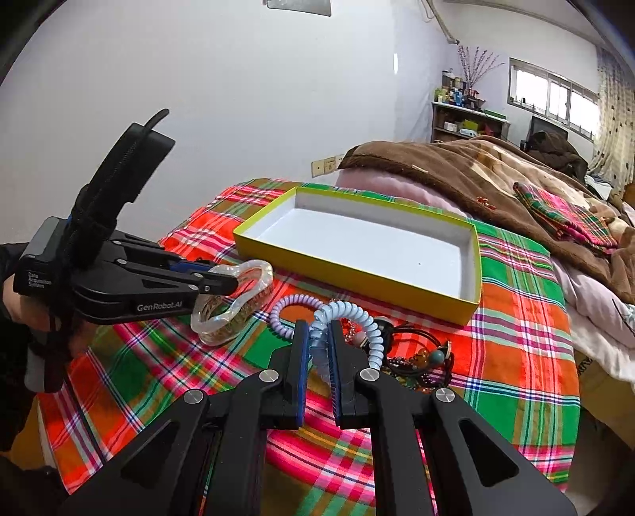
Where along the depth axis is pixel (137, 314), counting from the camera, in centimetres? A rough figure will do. 10 cm
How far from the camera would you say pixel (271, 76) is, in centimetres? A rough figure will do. 82 cm
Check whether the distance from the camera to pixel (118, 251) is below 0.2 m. Yes
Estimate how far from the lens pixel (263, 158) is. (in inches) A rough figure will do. 41 in
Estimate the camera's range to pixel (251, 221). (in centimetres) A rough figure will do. 31 cm
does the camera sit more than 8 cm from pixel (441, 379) Yes
